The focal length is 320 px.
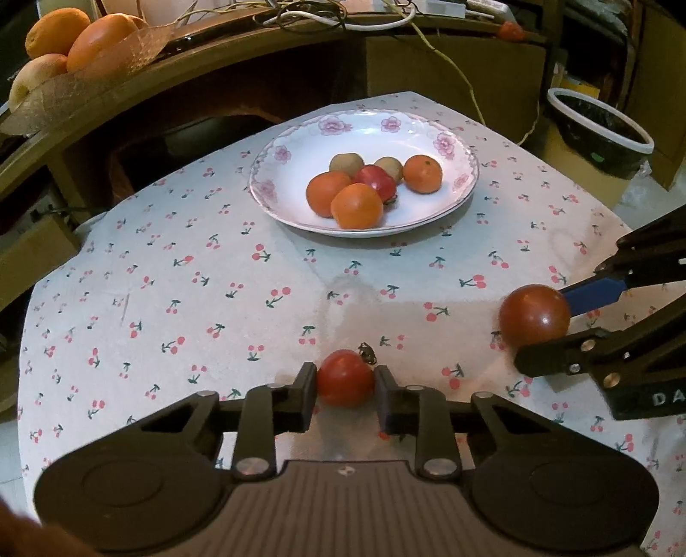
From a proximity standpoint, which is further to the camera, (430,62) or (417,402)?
(430,62)

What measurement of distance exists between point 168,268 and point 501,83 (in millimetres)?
602

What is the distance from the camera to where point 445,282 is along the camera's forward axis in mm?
203

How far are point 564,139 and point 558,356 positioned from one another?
22.40 inches

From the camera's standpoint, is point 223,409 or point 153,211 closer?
point 223,409

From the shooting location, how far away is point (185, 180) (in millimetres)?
305

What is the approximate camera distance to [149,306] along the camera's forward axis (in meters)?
0.211

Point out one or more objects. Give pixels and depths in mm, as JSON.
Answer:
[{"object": "cloth", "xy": [265, 300], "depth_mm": 208}, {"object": "plate", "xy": [295, 205], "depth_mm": 242}]

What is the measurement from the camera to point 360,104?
363mm

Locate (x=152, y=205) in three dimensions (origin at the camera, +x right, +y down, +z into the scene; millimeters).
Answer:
(-206, -97, 286)

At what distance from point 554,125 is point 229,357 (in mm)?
694

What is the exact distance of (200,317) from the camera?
0.202 m

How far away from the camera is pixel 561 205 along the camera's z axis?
0.773ft

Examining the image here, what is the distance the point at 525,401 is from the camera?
0.496ft

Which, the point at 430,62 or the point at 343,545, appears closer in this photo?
the point at 343,545

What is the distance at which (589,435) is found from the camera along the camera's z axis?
0.132 m

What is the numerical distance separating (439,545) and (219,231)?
26.2 centimetres

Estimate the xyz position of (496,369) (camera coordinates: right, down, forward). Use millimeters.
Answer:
(86, 42, 165)
